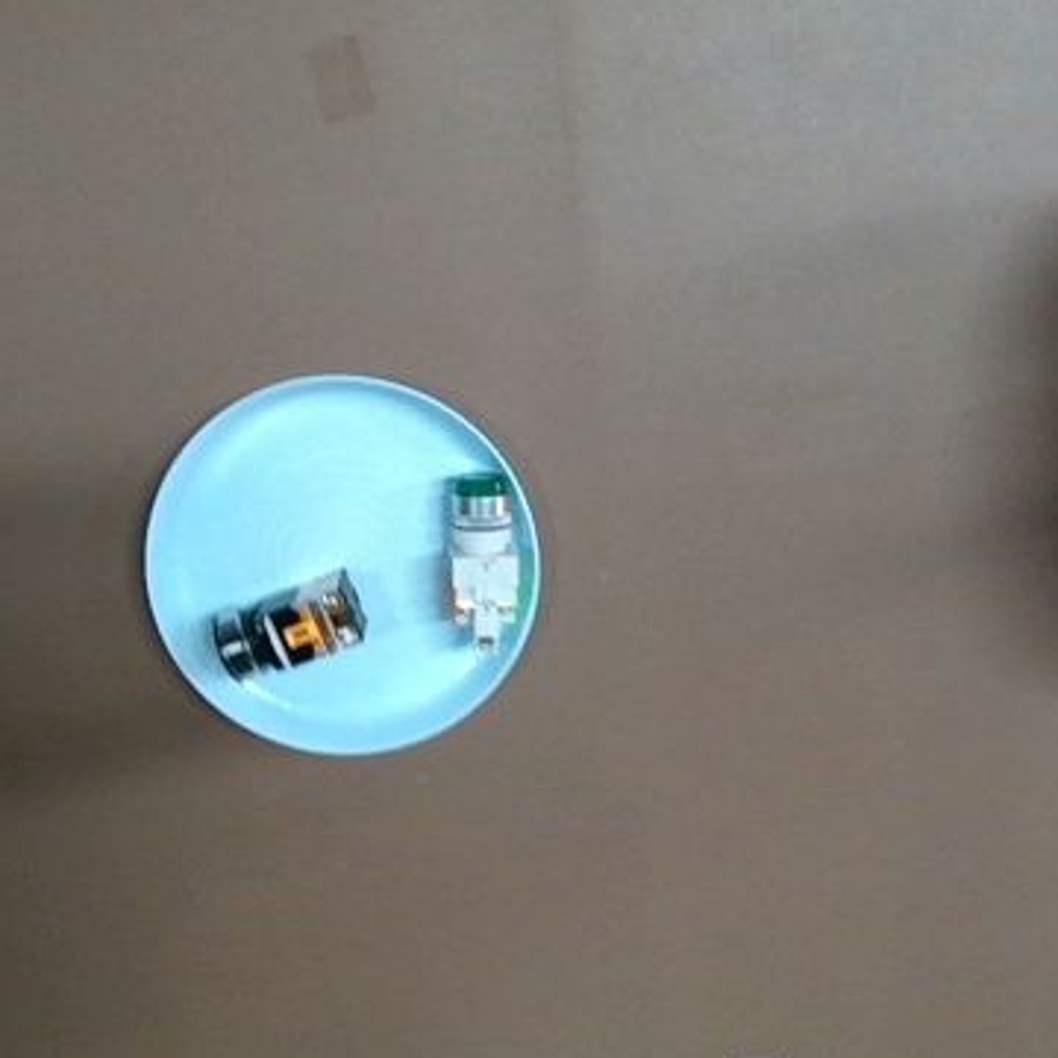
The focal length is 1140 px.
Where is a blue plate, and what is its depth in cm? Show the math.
Pixel: (318, 477)
Endpoints: (342, 377), (342, 753)
Size in pixels = 753 - 377 = 376 px
Physical size: about 18.3 cm
Depth = focal length * physical size / size in pixels = 1140 * 18.3 / 376 = 55.5 cm
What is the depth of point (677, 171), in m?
0.50
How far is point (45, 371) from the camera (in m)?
0.51
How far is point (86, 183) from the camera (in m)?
0.49
